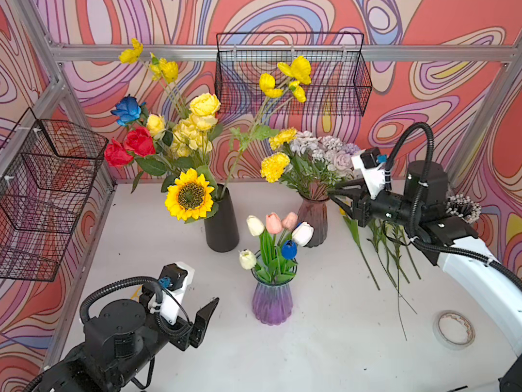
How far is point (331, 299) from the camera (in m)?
0.95
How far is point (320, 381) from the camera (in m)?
0.82
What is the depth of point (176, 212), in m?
0.66
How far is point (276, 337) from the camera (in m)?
0.89
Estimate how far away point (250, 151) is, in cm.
117.8
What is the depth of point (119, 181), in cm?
126.0
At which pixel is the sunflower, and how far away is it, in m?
(188, 199), 0.667 m
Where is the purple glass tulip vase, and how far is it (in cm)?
(271, 306), 96.5 cm
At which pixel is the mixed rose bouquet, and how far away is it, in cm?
(150, 147), 69.4 cm
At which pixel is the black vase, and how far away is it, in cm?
(219, 236), 103.2 cm
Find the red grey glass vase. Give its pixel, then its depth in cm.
(312, 211), 97.0 cm
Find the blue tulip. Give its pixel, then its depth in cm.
(290, 248), 67.2 cm
